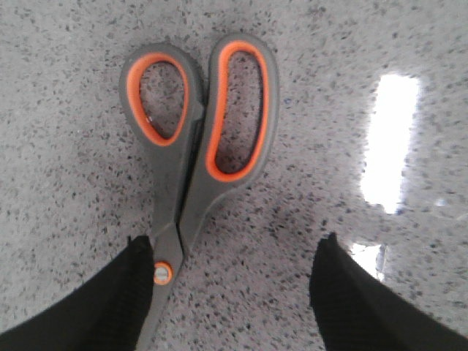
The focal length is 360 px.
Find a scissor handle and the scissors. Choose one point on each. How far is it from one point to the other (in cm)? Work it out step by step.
Scissor handle: at (210, 183), depth ≈ 17.2 cm
Scissors: at (191, 182), depth ≈ 17.5 cm
Difference in the image plane ≈ 0.9 cm
Depth difference = 17.5 − 17.2 = 0.3 cm
Distance = √(difference in the image plane² + depth difference²) = √(0.9² + 0.3²) = 0.9 cm
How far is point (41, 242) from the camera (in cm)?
20.0
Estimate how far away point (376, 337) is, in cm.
7.2
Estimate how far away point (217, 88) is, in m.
0.169
